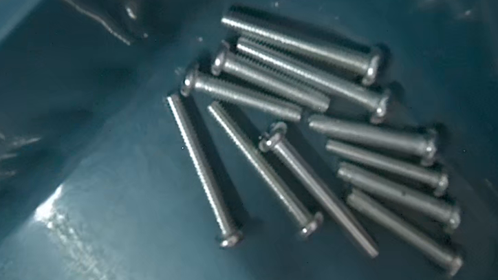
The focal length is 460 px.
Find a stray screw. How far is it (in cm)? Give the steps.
Position in the image: (373, 99)
Opposite edges: (242, 54), (388, 111)
Apparent size = √((388 - 242)² + (111 - 54)²) = 157 px
True size ≈ 4.2 cm
Depth = focal length · true size / apparent size = 460 · 4.2 / 157 = 12.3 cm
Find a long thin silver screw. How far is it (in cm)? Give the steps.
Position in the image: (309, 219)
Opposite edges: (221, 103), (315, 230)
Apparent size = √((315 - 221)² + (230 - 103)²) = 158 px
True size ≈ 4.3 cm
Depth = focal length · true size / apparent size = 460 · 4.3 / 158 = 12.5 cm
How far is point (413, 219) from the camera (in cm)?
12.9
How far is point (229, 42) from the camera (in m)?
0.128
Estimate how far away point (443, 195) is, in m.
0.127
